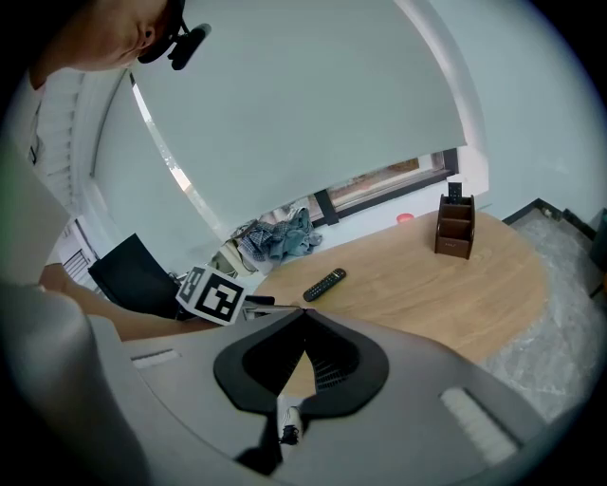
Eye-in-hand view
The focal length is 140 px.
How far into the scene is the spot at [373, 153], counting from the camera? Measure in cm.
61.0
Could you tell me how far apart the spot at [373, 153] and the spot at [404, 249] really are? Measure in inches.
19.8
